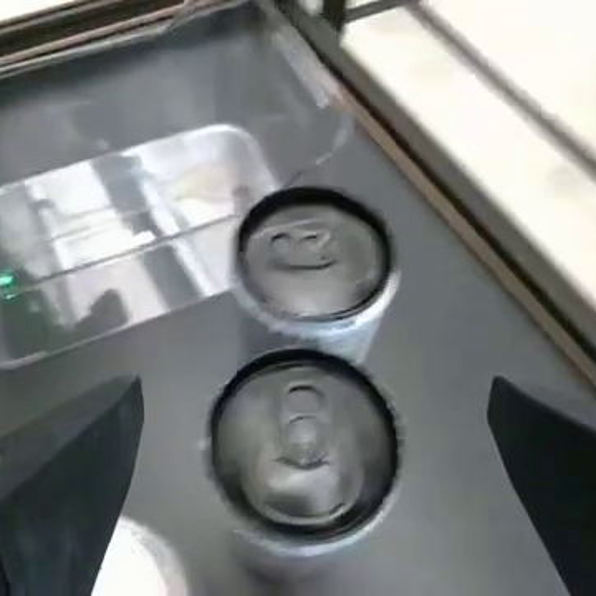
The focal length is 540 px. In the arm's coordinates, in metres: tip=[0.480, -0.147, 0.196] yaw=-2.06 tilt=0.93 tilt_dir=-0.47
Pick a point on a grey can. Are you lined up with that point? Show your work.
Grey can: at (317, 275)
Spot straight below the gripper: (304, 459)
Gap right in the image ≈ 0.007 m
Gap up in the image ≈ 0.061 m
Image right, in the arm's axes = (cos(yaw), sin(yaw)) = (cos(-2.06), sin(-2.06)) = (-0.470, -0.883)
Image up, in the arm's axes = (-sin(yaw), cos(yaw)) = (0.883, -0.470)
Move = gap right × image right + gap up × image up = 0.007 × (-0.470, -0.883) + 0.061 × (0.883, -0.470) = (0.051, -0.035) m
New position = tip + move = (0.480, -0.147) + (0.051, -0.035) = (0.531, -0.182) m
Distance to move = √(0.051² + (-0.035)²) = 0.062 m
Lined up (within 0.02 m)? 0.062 ≥ 0.02, so no
